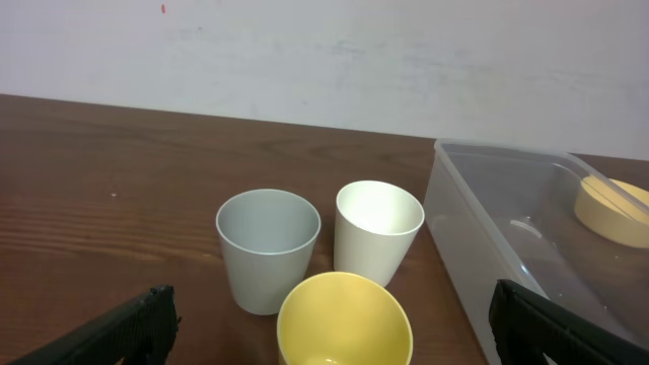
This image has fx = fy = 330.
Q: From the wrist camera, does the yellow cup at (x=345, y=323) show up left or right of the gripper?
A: Right.
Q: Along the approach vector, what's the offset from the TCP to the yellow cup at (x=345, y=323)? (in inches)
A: 3.5 in.
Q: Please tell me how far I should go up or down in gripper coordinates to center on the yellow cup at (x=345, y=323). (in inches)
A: Down by 4.5 in.
